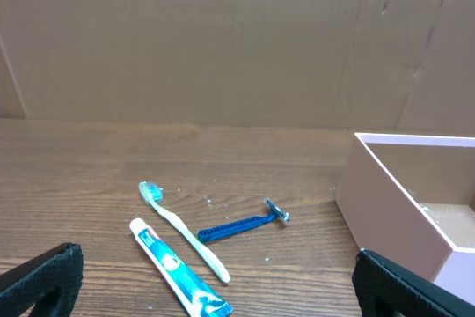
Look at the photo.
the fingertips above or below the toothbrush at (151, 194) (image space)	below
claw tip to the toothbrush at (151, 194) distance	11.8 inches
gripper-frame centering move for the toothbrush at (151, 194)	left 3.4 inches, then down 5.4 inches
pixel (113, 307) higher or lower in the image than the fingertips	lower
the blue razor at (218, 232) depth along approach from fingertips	7.3 inches
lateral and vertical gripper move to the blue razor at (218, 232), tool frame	right 0.1 inches, then down 5.7 inches
